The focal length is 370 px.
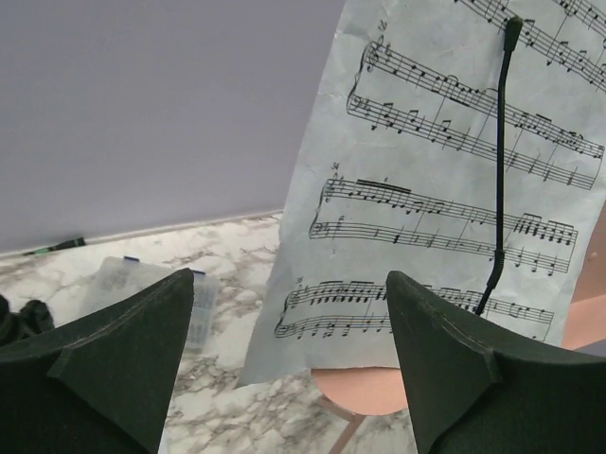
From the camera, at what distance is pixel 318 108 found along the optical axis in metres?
0.134

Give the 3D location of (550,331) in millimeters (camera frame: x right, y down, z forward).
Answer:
(153, 63, 230)

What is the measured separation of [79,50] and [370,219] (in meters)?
0.487

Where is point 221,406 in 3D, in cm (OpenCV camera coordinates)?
(-13.5, 27.7, 58.5)

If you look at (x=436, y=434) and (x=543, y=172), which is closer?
(x=436, y=434)

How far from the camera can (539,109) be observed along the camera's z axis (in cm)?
18.6

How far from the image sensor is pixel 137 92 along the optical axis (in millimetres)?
542

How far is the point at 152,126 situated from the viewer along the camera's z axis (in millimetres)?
597

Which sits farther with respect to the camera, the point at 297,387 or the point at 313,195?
the point at 297,387

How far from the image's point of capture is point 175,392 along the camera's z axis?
1.891 feet

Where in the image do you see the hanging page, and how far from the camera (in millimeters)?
[426,188], 181 millimeters

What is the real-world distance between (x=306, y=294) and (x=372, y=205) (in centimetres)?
5.3

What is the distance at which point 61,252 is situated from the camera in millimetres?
661

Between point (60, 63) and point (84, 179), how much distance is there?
19.7 centimetres

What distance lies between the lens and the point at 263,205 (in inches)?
35.26

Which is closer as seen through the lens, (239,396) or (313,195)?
(313,195)

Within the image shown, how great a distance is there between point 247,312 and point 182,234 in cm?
22.1

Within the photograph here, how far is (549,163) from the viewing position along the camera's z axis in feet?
0.688
